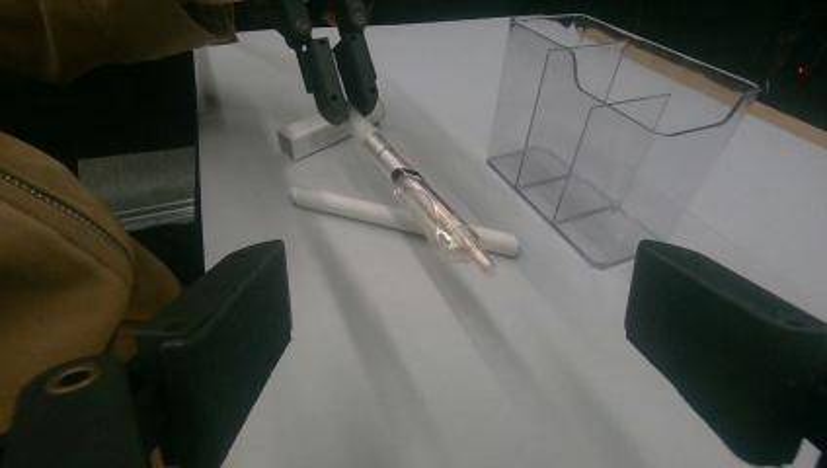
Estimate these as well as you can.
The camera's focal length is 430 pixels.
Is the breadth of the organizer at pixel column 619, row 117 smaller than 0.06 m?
No
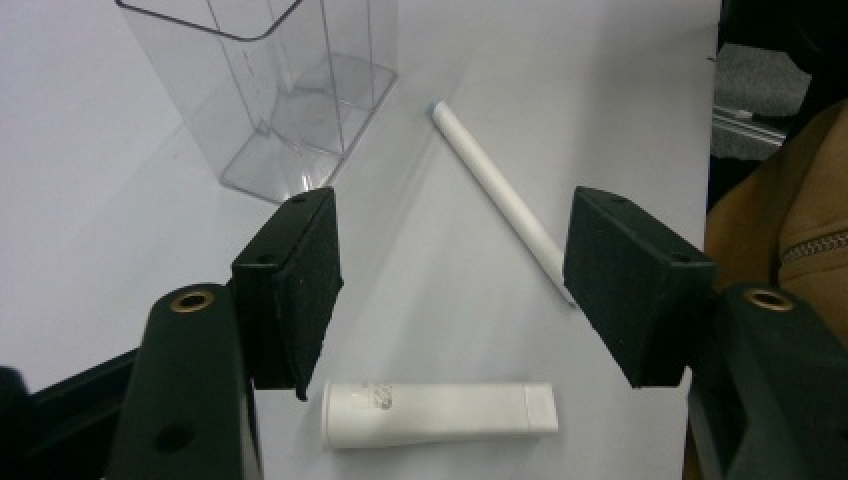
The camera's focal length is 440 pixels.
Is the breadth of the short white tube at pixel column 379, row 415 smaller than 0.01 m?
No
